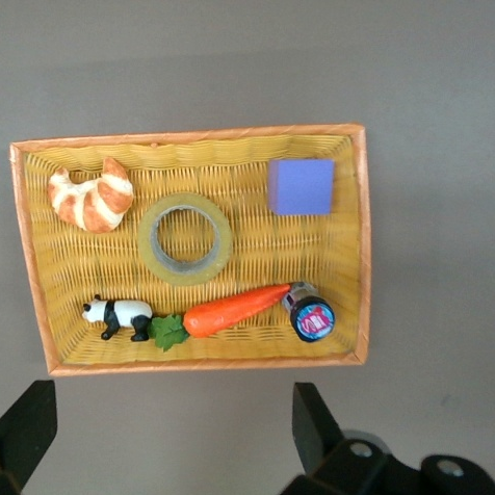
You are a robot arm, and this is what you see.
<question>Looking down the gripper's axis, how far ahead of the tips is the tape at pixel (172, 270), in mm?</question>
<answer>323mm</answer>
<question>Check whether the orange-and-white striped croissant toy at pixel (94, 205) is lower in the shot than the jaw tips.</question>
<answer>no</answer>
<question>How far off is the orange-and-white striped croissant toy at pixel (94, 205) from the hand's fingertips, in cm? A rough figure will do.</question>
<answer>34cm</answer>
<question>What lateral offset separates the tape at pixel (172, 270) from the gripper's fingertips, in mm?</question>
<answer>24mm left</answer>
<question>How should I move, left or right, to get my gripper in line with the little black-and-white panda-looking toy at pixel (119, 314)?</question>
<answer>left</answer>
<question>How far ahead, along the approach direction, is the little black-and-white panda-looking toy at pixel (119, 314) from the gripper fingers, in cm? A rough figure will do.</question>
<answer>35cm</answer>
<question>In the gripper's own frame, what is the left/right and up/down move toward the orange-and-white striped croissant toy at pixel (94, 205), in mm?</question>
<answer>113mm left, 92mm up</answer>
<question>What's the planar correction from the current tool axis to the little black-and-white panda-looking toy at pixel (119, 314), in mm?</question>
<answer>93mm left, 45mm down</answer>
